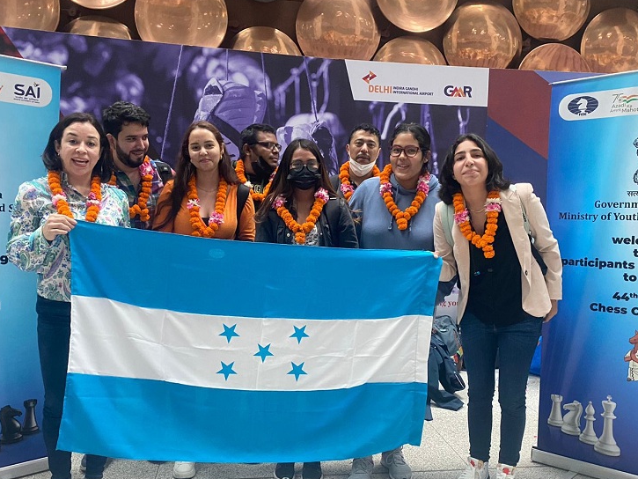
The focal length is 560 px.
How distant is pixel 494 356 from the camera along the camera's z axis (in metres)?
2.29

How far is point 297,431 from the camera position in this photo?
211 cm

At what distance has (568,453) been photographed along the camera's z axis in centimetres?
257

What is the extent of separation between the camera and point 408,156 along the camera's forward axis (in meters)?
2.43

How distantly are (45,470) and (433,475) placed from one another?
5.79 feet

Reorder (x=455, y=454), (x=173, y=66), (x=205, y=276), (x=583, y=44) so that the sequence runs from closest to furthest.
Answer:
(x=205, y=276), (x=455, y=454), (x=173, y=66), (x=583, y=44)

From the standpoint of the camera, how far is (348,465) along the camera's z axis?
2.58 m

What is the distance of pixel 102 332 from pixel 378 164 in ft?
9.62

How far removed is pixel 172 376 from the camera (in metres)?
2.06

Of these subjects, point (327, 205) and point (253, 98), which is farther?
point (253, 98)

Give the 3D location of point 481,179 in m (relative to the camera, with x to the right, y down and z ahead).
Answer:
(0.64, -0.24, 2.20)

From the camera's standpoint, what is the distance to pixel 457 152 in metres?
2.25

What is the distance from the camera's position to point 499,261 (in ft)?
7.23

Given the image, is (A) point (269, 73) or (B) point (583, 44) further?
(B) point (583, 44)

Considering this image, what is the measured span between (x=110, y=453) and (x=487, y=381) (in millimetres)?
1488

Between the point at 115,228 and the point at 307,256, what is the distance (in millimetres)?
714

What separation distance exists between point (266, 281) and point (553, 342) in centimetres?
146

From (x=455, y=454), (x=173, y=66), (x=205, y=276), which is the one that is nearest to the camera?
(x=205, y=276)

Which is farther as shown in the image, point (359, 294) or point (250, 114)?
point (250, 114)

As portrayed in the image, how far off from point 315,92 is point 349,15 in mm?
906

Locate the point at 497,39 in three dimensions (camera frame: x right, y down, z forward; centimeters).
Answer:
(155, -173, 485)

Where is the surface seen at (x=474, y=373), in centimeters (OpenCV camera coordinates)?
(65, 56, 230)

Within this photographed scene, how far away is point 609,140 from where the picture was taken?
249cm
